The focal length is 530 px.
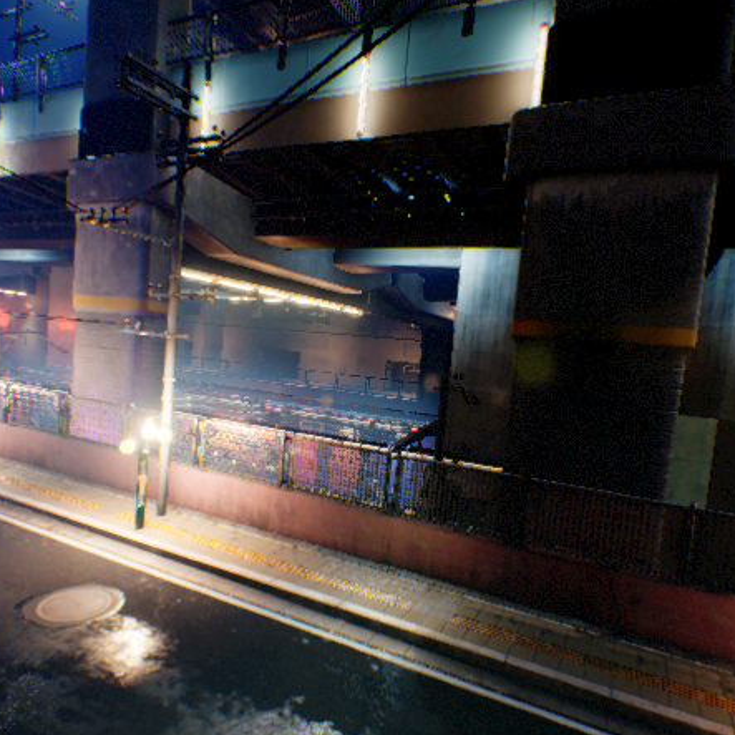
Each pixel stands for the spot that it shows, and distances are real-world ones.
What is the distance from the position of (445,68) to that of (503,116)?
6.11 ft

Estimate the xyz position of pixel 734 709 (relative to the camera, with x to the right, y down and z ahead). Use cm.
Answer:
(476, 444, 663)

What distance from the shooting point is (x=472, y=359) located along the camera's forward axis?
826 inches

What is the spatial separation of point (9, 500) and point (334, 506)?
804 cm

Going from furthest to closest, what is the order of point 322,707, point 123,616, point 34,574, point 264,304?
1. point 264,304
2. point 34,574
3. point 123,616
4. point 322,707

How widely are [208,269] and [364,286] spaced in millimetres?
9395

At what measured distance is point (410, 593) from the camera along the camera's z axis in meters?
9.22

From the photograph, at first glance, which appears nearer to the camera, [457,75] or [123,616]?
[123,616]

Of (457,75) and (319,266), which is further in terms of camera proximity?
(319,266)

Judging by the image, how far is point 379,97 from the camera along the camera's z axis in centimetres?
1313

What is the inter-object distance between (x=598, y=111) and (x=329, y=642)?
10438 millimetres

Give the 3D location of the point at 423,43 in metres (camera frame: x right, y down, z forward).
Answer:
(1.30, -7.40, 12.59)

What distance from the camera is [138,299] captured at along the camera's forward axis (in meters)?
15.8

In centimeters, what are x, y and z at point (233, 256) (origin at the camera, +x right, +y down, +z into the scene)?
(-461, -377, 1849)

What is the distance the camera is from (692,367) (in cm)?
1762

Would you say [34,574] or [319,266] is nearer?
[34,574]

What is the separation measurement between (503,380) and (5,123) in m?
20.6

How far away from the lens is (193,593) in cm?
899

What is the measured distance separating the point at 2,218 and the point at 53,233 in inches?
143

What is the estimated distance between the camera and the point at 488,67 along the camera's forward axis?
11.9 metres

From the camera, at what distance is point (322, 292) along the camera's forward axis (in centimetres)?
2600

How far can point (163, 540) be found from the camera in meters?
10.7

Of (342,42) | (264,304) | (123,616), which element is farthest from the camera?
(264,304)
